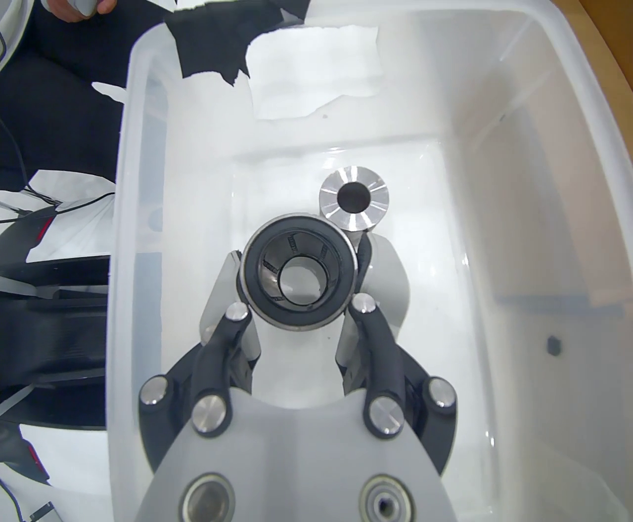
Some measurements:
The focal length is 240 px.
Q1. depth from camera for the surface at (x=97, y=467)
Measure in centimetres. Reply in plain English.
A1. Along the camera's viewing axis, the surface at (x=97, y=467) is 37.3 centimeters out.

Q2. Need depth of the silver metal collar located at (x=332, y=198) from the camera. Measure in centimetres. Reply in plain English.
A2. The distance from the camera to the silver metal collar located at (x=332, y=198) is 13.0 centimeters.

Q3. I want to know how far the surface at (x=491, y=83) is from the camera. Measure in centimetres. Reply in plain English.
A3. The surface at (x=491, y=83) lies at roughly 12.6 centimeters from the camera.

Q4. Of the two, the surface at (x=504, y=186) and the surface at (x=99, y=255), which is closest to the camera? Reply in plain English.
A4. Weighing the surface at (x=504, y=186) against the surface at (x=99, y=255) for camera distance, the nearer is the surface at (x=504, y=186).

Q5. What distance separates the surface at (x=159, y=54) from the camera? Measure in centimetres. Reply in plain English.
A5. The surface at (x=159, y=54) lies at roughly 10.6 centimeters from the camera.

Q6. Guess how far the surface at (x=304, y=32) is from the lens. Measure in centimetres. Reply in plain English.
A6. The surface at (x=304, y=32) is at a depth of 10.6 centimeters.

